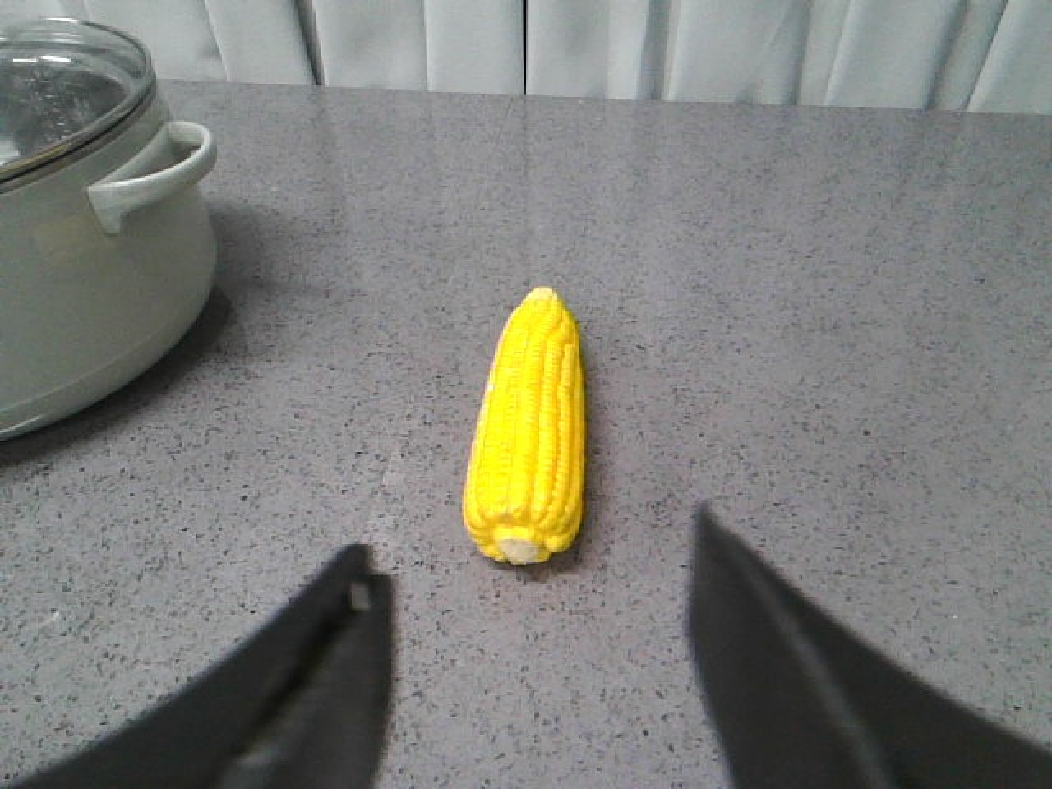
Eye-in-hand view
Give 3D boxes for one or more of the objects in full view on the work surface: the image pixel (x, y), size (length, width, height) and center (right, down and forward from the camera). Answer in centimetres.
1. yellow corn cob: [523, 489], [16.6, 4.8, 4.6], [0.3, 1.1, 39.3] cm

